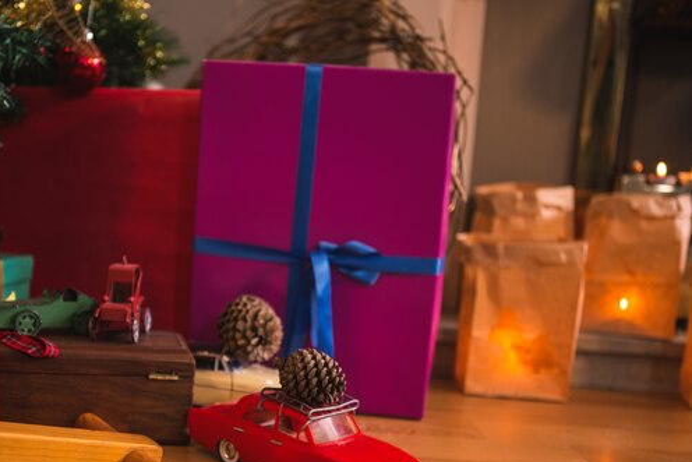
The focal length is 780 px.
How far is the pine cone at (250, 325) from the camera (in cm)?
117.2
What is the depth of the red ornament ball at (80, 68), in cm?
131.5
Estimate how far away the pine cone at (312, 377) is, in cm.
92.9
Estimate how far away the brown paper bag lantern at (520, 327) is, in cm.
143.7
